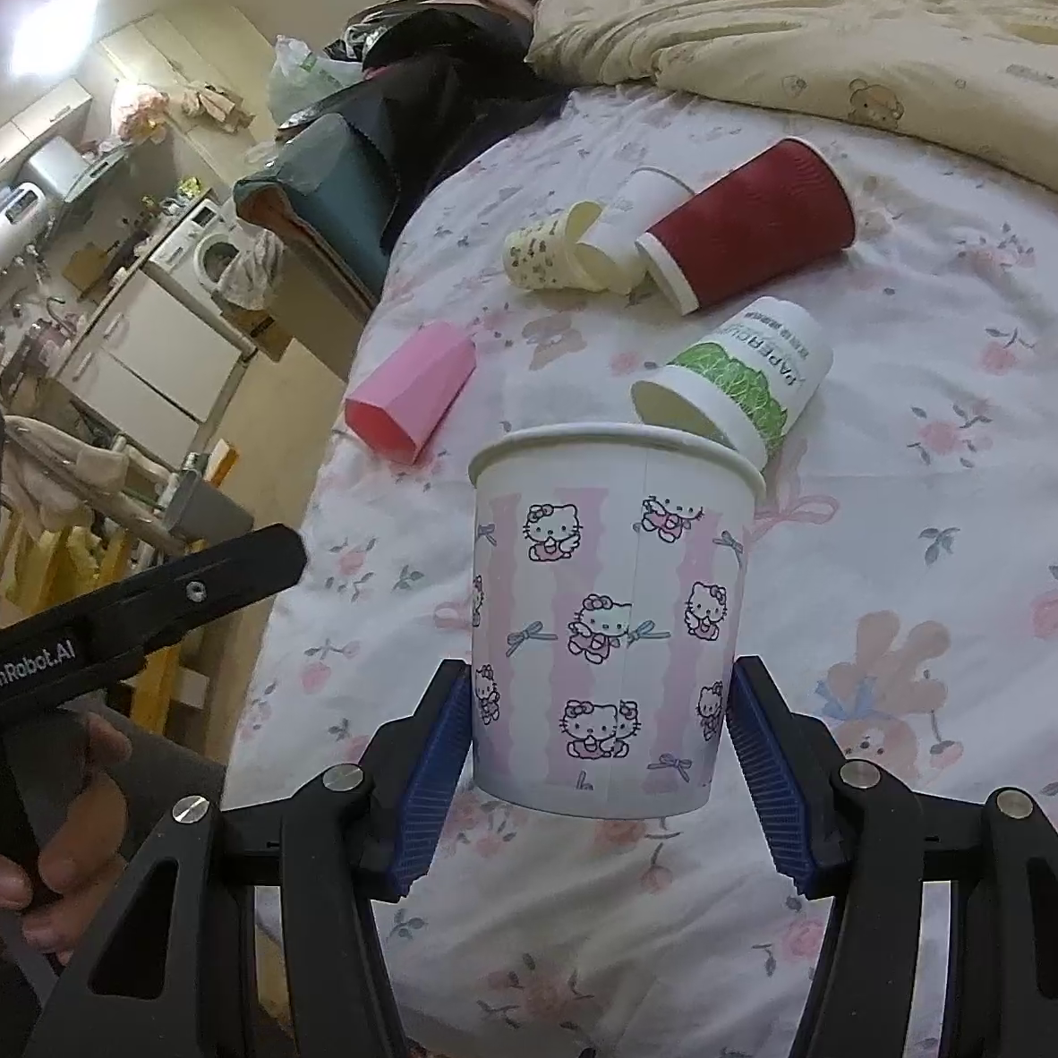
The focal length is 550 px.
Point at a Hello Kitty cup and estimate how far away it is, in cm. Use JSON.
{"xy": [610, 619], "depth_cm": 9.4}
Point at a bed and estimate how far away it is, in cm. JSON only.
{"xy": [1025, 490], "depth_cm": 19.2}
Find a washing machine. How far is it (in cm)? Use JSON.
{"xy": [210, 253], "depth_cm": 199.1}
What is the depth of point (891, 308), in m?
0.27
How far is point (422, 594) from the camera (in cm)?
30.5
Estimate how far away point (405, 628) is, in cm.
29.4
